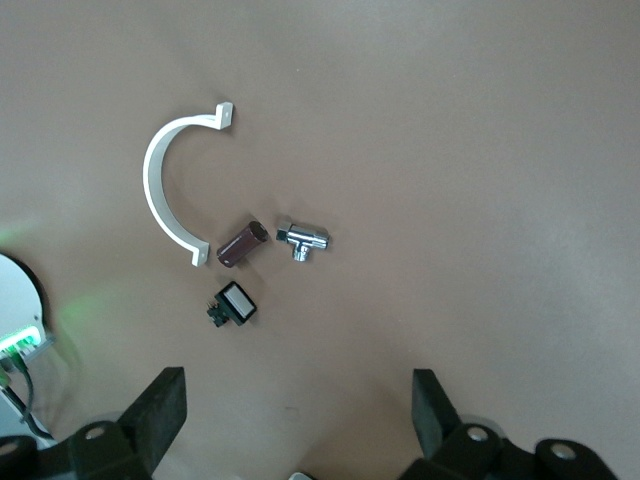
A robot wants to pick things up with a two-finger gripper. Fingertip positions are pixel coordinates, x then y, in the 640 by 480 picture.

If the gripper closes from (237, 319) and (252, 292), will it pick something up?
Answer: Yes

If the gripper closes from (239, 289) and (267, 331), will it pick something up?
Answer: No

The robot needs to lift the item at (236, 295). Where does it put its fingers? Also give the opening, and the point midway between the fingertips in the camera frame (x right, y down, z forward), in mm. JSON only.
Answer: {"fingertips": [[214, 285], [256, 322]], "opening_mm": 72, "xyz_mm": [-114, 78, 506]}

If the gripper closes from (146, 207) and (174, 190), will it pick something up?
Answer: Yes

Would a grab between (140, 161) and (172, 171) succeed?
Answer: Yes

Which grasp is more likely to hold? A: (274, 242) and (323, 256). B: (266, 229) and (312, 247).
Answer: A

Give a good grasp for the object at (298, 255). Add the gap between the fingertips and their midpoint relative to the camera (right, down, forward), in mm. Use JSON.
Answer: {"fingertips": [[299, 264], [307, 218]], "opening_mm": 59, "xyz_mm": [-23, -3, 455]}

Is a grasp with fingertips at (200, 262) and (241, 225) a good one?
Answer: No

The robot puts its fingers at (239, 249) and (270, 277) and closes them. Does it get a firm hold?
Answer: No

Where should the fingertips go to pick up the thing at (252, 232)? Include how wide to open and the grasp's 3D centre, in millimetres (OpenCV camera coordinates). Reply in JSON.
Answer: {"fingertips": [[232, 227], [257, 256]], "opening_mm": 46, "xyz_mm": [-96, -2, 474]}

